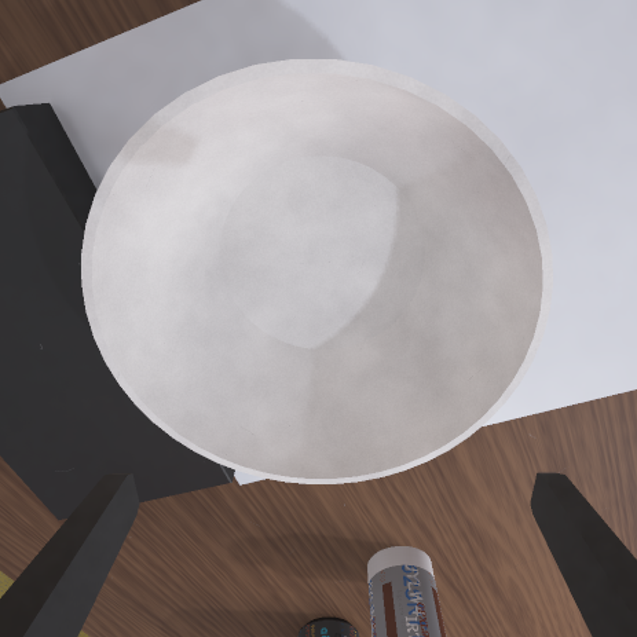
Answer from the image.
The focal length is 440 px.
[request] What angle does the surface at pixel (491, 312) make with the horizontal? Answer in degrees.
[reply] approximately 65 deg
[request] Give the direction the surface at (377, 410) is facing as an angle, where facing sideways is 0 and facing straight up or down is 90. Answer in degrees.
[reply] approximately 28 deg
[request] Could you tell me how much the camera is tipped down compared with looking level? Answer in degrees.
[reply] approximately 62 deg
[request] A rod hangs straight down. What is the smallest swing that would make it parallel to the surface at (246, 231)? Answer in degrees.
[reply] approximately 90 deg
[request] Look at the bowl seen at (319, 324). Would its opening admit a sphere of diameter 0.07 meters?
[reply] yes
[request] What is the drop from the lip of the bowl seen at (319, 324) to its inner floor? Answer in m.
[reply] approximately 0.06 meters
